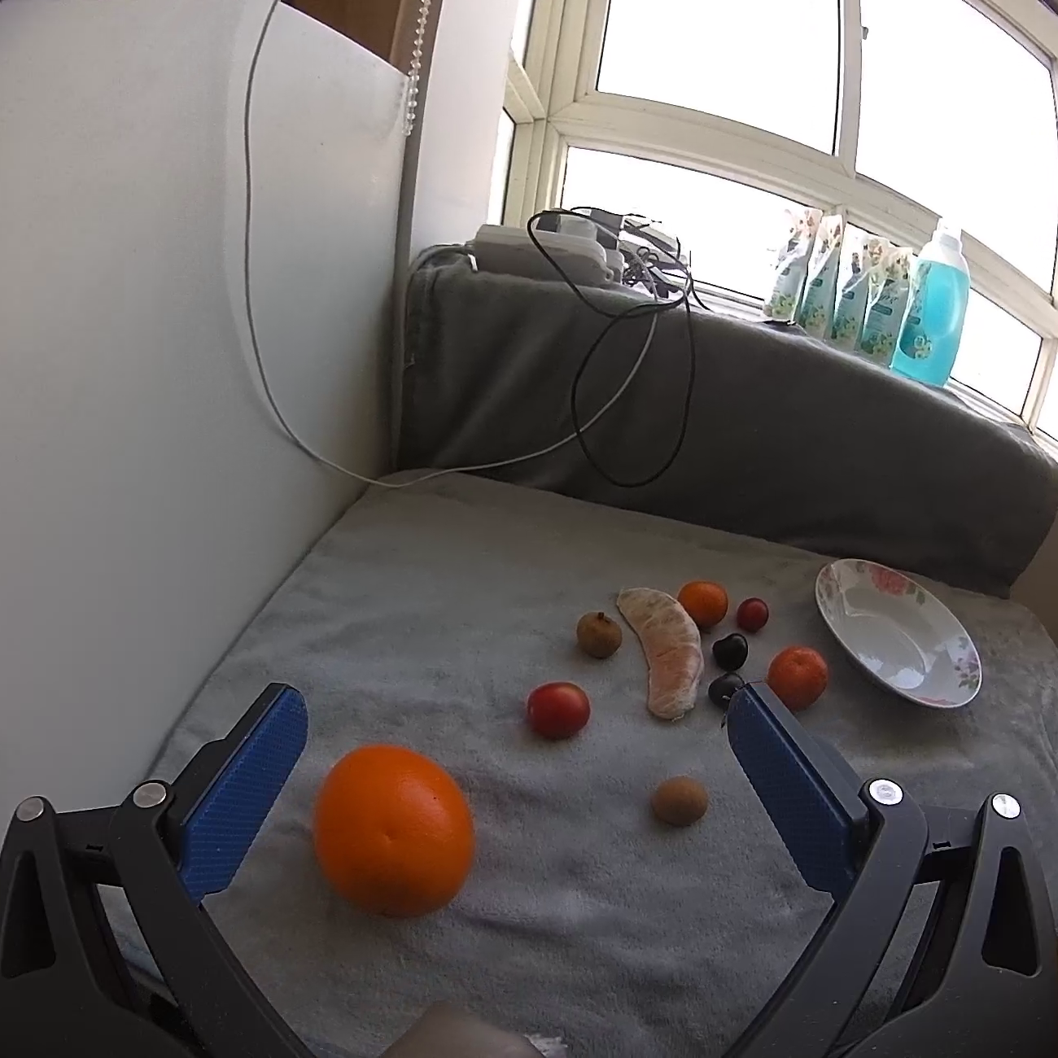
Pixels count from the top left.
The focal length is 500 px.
**Question:** Looking at the red tomato at (557, 709) and the large orange at (392, 831), which would be longer if you measured them in real life?
**Answer:** large orange

**Question:** For the large orange at (392, 831), the stationary target, which direction must the brown longan be moved horizontally in the image?
**Answer:** left

**Question:** Versus the empty floral plate at (936, 644), is the red tomato at (557, 709) further right or further left in the image?
**Answer:** left

**Question:** In the picture, would the peeled citrus segment be moved right or left to get to the large orange at (392, 831)?
**Answer:** left

**Question:** If the peeled citrus segment is the reference, is the large orange at (392, 831) closer to the camera or farther away?
**Answer:** closer

**Question:** In image coordinates, must the large orange at (392, 831) move up or down to reach the empty floral plate at (936, 644)?
**Answer:** up

**Question:** Image-space vertical direction needed to move the large orange at (392, 831) onto the peeled citrus segment: up or down?
**Answer:** up

